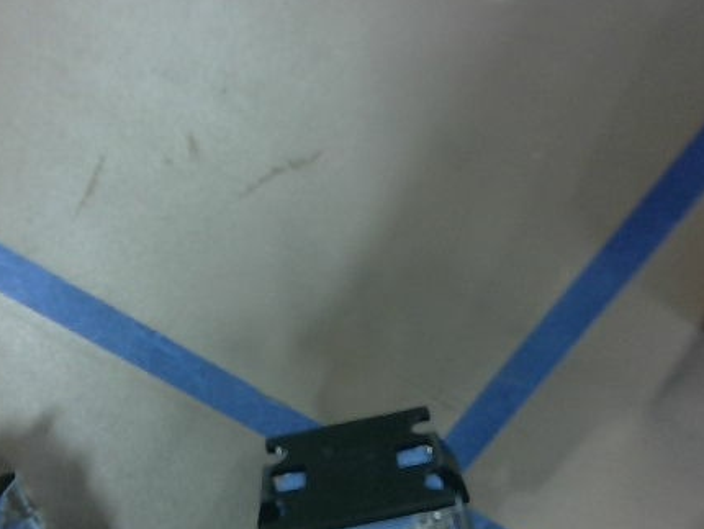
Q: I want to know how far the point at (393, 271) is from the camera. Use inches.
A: 6.4
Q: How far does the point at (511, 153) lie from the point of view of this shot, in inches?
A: 6.1
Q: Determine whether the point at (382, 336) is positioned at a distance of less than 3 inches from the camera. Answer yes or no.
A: No.
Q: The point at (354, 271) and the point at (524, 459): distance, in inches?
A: 2.5
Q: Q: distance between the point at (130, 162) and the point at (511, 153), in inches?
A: 3.0
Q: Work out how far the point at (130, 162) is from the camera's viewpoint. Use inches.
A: 6.0
